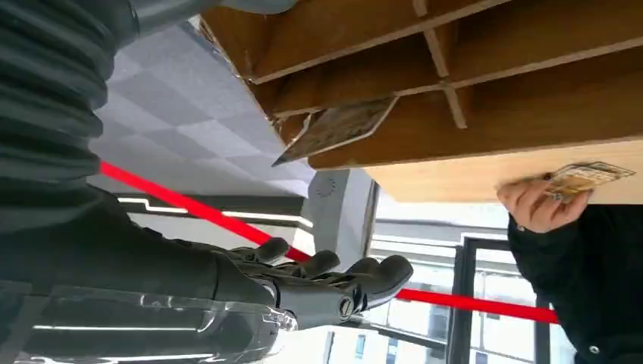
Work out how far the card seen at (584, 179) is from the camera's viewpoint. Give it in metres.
0.407
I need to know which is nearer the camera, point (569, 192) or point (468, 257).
point (569, 192)
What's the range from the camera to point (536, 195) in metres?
0.436
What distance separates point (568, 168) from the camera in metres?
0.400
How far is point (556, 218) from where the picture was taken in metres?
0.450
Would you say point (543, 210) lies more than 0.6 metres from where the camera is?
nope
